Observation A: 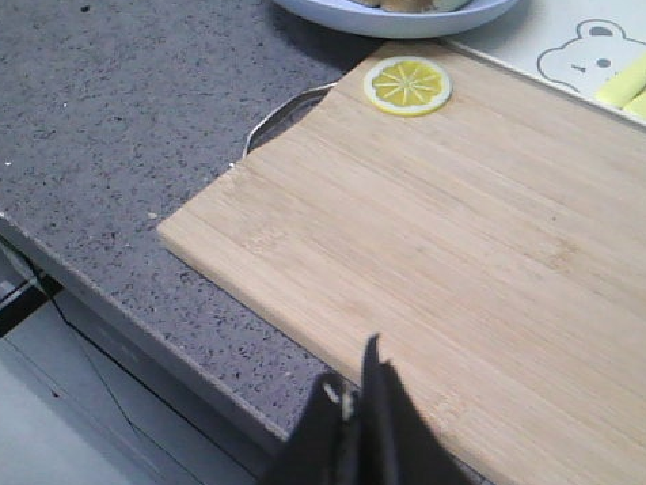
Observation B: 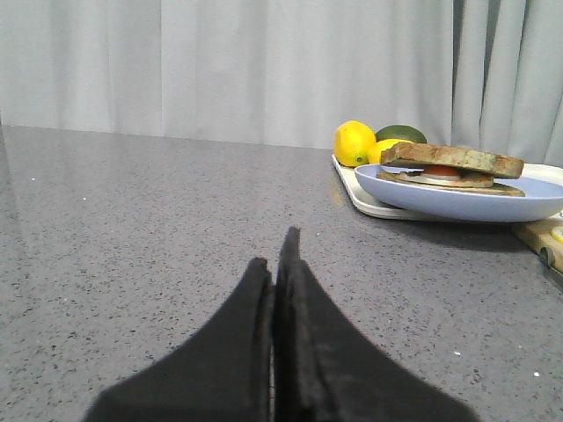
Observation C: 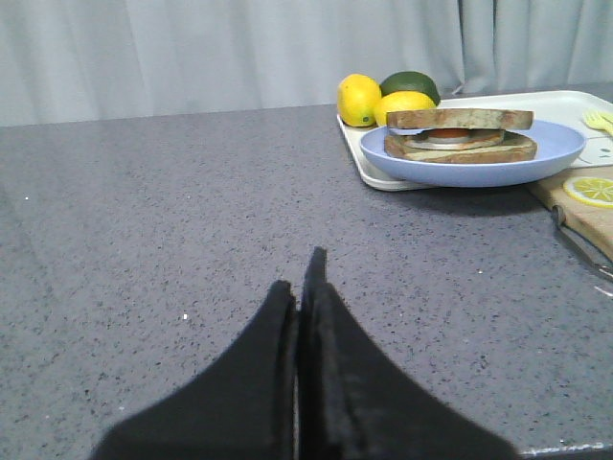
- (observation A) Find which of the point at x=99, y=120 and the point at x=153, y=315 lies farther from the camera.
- The point at x=99, y=120
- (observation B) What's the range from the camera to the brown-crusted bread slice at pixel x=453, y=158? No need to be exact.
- About 45 centimetres
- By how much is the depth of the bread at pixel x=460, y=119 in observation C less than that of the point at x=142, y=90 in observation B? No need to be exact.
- 30 centimetres
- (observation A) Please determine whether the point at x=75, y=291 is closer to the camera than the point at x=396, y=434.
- No
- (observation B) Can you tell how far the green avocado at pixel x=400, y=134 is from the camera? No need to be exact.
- About 64 centimetres
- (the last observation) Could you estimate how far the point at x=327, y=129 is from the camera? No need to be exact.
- About 68 centimetres
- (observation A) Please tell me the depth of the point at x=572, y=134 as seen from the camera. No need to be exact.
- About 41 centimetres
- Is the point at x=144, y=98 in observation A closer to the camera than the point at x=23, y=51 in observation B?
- Yes
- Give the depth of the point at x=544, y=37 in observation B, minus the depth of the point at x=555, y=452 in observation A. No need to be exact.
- 44 centimetres
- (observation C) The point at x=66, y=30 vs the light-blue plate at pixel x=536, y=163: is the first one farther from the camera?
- Yes
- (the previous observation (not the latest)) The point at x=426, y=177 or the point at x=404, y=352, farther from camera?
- The point at x=426, y=177
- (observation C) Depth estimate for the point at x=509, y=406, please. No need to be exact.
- About 26 centimetres
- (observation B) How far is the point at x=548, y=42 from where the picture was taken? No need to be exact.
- About 73 centimetres
